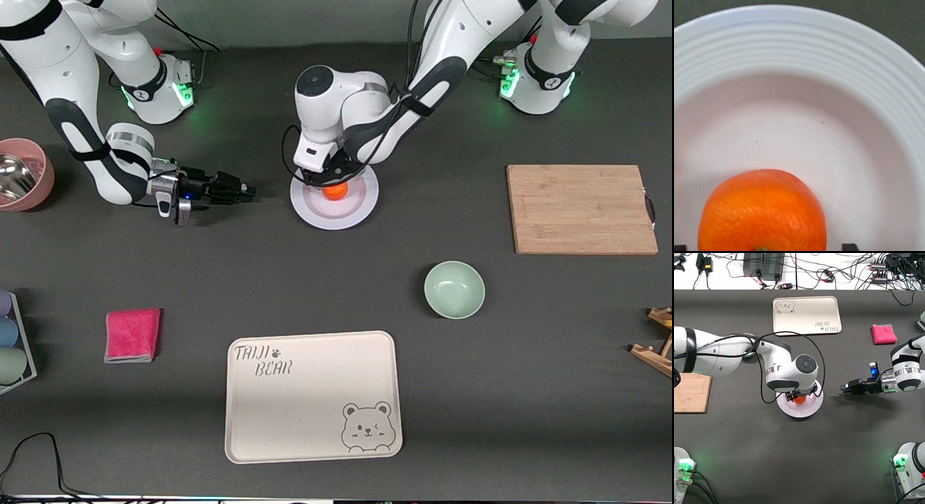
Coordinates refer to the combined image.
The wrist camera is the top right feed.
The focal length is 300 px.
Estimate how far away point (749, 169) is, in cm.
18.0
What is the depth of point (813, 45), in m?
0.150
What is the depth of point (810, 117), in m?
0.172
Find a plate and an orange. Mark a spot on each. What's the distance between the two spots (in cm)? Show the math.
Plate: at (767, 58), depth ≈ 15.3 cm
Orange: at (762, 236), depth ≈ 12.8 cm
Difference in the image plane ≈ 8.4 cm
Depth difference = 15.3 − 12.8 = 2.5 cm
Straight-line distance = √(difference in the image plane² + depth difference²) = √(8.4² + 2.5²) = 8.8 cm
